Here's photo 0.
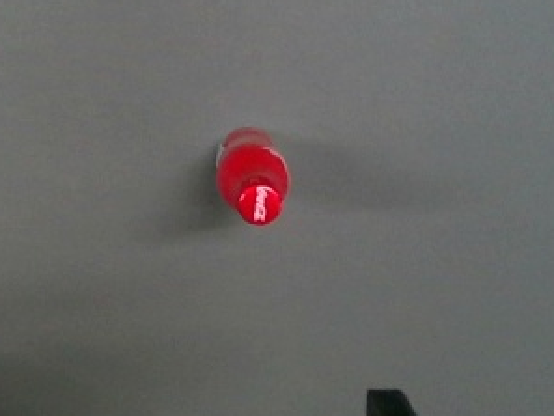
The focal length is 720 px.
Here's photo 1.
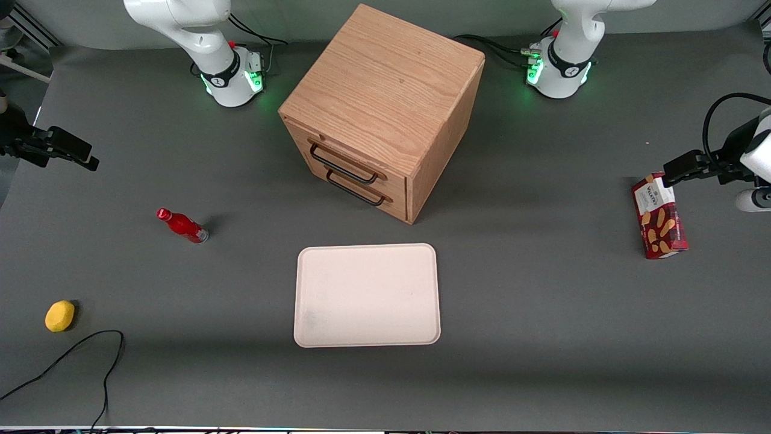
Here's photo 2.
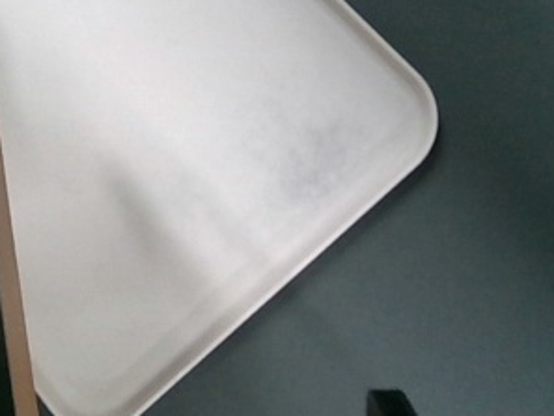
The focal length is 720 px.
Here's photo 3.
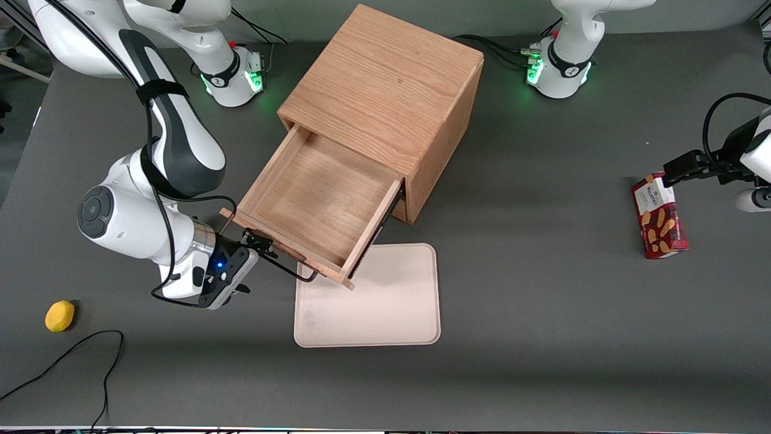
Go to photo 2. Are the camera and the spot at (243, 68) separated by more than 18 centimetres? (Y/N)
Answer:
Y
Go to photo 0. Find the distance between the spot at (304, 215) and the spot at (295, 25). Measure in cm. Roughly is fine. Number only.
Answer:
17
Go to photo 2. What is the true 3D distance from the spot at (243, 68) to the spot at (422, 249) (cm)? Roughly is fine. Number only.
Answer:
14
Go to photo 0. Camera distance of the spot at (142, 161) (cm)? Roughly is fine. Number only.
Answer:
63
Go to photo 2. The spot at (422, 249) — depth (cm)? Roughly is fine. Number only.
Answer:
40
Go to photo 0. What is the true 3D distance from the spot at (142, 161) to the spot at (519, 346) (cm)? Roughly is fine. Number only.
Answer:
39
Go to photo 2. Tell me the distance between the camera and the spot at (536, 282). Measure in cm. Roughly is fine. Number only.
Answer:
39
